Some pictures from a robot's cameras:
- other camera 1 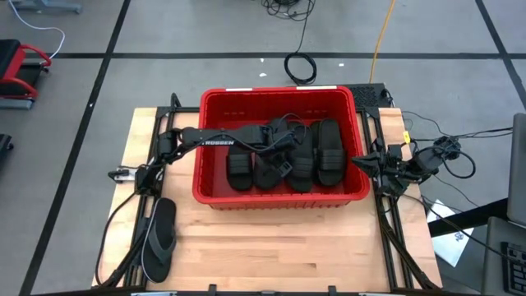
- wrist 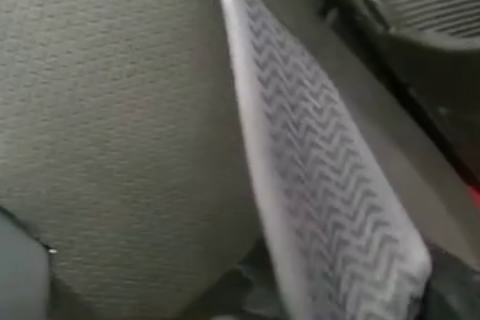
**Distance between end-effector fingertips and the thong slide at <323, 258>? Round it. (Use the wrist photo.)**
About 4cm.

